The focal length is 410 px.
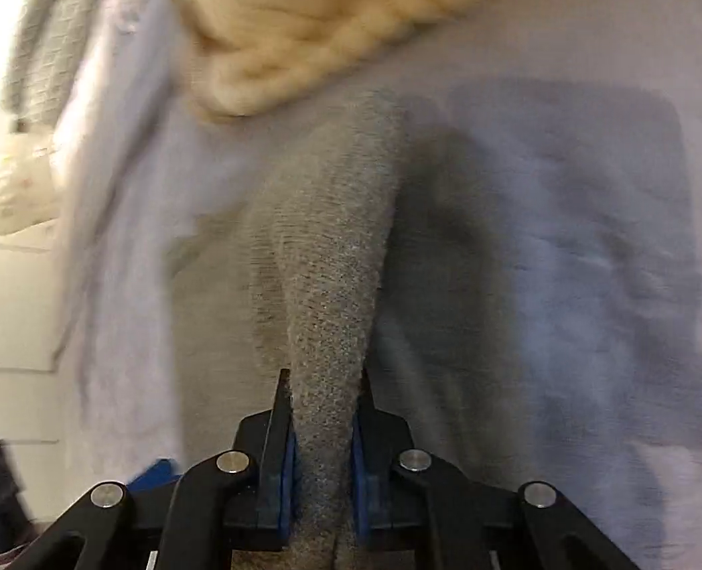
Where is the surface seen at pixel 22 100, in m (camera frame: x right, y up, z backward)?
(-1.377, 0.781, -1.199)

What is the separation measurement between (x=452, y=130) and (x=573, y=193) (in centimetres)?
6.3

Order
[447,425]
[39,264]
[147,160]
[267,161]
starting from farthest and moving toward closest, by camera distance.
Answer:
[39,264] > [147,160] > [267,161] > [447,425]

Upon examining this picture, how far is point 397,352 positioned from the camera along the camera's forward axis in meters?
0.179

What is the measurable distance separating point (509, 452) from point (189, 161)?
1.236 feet

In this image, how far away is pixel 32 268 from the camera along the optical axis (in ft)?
5.886

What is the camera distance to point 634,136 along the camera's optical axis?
119 millimetres

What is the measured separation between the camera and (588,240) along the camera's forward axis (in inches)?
5.15

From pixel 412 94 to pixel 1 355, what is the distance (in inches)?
87.83

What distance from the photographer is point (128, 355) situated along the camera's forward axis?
0.460 m

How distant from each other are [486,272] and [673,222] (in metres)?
0.077

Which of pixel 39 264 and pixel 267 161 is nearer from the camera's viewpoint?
pixel 267 161

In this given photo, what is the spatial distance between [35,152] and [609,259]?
7.640ft

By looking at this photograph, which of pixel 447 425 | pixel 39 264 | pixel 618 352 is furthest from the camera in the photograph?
pixel 39 264

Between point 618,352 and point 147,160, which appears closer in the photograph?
point 618,352

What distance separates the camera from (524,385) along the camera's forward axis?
141mm

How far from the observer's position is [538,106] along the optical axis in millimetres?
146

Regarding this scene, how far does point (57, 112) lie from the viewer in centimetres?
130.5

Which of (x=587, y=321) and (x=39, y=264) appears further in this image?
(x=39, y=264)

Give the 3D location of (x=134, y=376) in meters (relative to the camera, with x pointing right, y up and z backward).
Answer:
(-0.256, -0.111, -0.436)

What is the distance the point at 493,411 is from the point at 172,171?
1.311 feet

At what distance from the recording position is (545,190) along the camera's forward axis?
0.142 m

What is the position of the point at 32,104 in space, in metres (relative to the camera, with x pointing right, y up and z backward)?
(-1.335, 0.764, -1.233)
